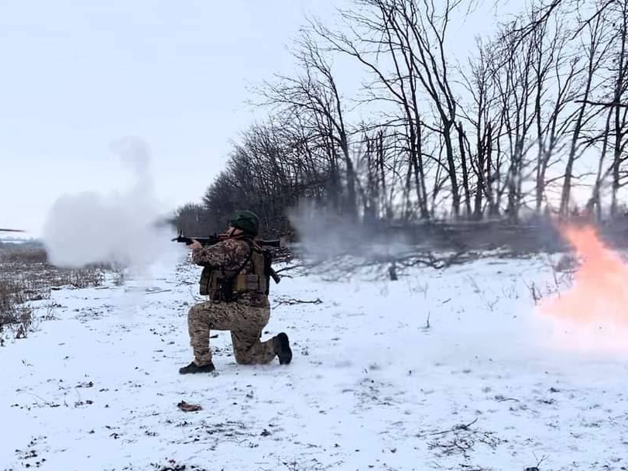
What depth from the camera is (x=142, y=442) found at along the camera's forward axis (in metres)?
4.16

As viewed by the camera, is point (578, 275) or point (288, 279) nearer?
point (578, 275)

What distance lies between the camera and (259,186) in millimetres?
12817

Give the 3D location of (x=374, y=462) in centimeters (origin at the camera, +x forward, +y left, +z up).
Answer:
(373, -43, -163)

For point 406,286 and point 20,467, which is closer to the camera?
point 20,467

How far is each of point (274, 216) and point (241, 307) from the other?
3.35 metres

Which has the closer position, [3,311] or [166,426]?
[166,426]

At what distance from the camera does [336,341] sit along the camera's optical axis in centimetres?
798

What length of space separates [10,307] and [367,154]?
10259 millimetres

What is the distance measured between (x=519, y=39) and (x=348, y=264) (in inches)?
142

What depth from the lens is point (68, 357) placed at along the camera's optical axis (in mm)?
7393

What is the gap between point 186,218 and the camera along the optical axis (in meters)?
10.8

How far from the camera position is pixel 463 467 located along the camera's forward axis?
11.7ft

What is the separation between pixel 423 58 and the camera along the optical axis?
15.7 meters

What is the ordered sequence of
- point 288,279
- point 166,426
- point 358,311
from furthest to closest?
point 288,279
point 358,311
point 166,426

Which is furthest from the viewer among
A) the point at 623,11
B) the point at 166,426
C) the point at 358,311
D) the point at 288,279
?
the point at 288,279

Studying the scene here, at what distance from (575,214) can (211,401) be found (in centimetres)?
392

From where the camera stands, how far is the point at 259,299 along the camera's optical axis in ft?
21.8

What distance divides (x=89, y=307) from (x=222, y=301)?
7.65 metres

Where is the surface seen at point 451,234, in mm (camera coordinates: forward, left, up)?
(5608, -1482, 13)

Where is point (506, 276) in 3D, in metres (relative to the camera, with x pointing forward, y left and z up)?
(8.47, -3.13, -0.66)

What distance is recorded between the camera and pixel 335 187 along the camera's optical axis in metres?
5.81

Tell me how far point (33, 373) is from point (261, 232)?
164 inches
